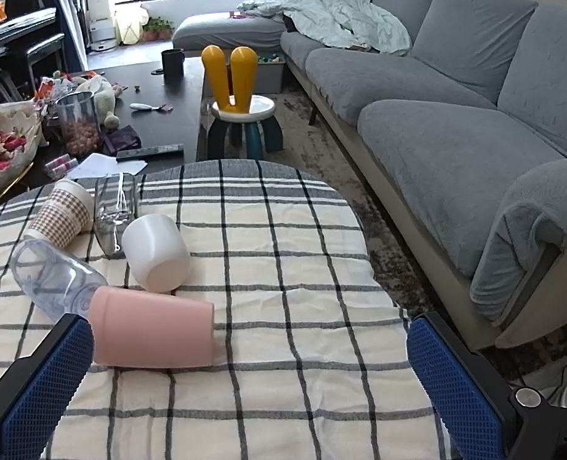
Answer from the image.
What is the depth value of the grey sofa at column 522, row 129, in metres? 1.043 m
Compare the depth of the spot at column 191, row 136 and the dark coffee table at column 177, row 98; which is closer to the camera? the spot at column 191, row 136
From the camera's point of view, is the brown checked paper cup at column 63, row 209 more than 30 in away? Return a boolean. false
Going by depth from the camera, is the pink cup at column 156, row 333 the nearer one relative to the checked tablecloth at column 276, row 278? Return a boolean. true
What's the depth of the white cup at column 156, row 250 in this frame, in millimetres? 372 mm
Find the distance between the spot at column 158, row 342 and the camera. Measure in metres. 0.293 m
